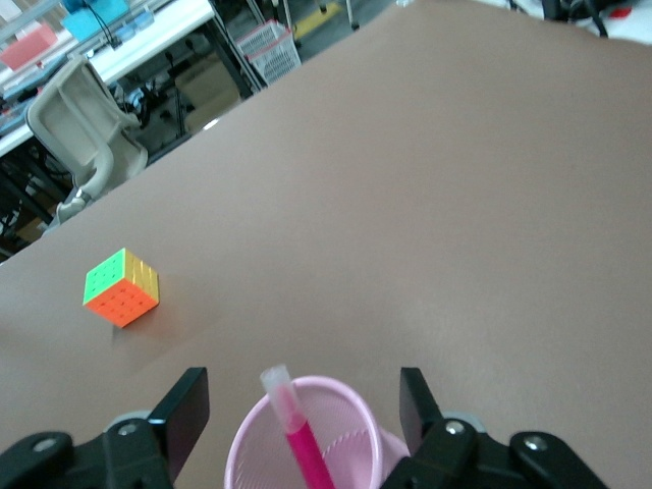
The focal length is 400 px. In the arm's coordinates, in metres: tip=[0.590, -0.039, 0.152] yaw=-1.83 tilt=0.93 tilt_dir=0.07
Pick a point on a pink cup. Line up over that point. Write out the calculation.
Pink cup: at (361, 453)
Where the gripper would land: (405, 482)
Offset right in the picture ≈ -0.027 m
Offset up in the picture ≈ 0.020 m
Picture right, in the arm's axes = (cos(yaw), sin(yaw)) = (cos(-1.83), sin(-1.83)) = (-0.256, -0.967)
Picture up, in the arm's axes = (-sin(yaw), cos(yaw)) = (0.967, -0.256)
Move = offset right × picture right + offset up × picture up = -0.027 × (-0.256, -0.967) + 0.020 × (0.967, -0.256) = (0.026, 0.021) m
Target = tip + move = (0.590, -0.039) + (0.026, 0.021) = (0.616, -0.018) m
Distance to move = √(0.026² + 0.021²) = 0.033 m
Already lined up (within 0.02 m)? 0.033 ≥ 0.02, so no
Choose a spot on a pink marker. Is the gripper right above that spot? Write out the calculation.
Pink marker: at (277, 382)
Where the gripper would land: (405, 482)
Offset right in the picture ≈ -0.036 m
Offset up in the picture ≈ 0.030 m
Picture right, in the arm's axes = (cos(yaw), sin(yaw)) = (cos(-1.83), sin(-1.83)) = (-0.256, -0.967)
Picture up, in the arm's axes = (-sin(yaw), cos(yaw)) = (0.967, -0.256)
Move = offset right × picture right + offset up × picture up = -0.036 × (-0.256, -0.967) + 0.030 × (0.967, -0.256) = (0.038, 0.027) m
Target = tip + move = (0.590, -0.039) + (0.038, 0.027) = (0.628, -0.012) m
Distance to move = √(0.038² + 0.027²) = 0.047 m
Lined up (within 0.02 m)? 0.047 ≥ 0.02, so no
